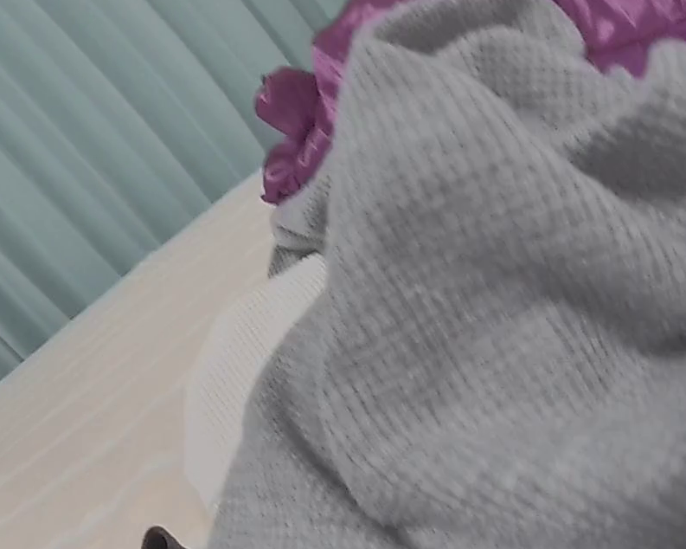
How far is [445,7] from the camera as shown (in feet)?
0.369

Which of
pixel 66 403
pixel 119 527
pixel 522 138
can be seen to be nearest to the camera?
pixel 522 138

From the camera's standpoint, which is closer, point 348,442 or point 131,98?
point 348,442

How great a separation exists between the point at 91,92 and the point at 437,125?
51.64 inches

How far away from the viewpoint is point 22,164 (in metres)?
1.053

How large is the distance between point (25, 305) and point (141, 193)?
518mm

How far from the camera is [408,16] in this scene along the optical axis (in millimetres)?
107

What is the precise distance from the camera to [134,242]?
48.81 inches

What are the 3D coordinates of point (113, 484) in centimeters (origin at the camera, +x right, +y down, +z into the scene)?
(-13.2, 12.6, 22.4)

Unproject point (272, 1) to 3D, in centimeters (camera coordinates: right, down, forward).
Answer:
(-15.7, -81.0, 124.8)

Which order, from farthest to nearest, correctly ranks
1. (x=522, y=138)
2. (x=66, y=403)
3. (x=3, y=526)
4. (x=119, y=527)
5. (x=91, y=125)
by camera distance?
(x=91, y=125), (x=66, y=403), (x=3, y=526), (x=119, y=527), (x=522, y=138)

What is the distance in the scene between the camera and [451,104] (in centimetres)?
8.5

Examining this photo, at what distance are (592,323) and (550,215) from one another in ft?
0.070

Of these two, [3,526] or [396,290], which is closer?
[396,290]

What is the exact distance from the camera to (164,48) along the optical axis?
3.741 feet

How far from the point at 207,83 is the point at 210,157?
21.3 centimetres

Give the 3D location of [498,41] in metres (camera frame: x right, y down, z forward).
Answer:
(0.038, -0.053, 0.103)

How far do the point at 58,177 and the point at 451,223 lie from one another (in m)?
1.334

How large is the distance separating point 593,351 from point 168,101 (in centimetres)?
131.6

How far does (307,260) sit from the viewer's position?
22.9 centimetres

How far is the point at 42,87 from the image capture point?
1.026 metres

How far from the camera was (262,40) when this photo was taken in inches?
49.30

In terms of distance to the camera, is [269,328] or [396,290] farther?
[269,328]
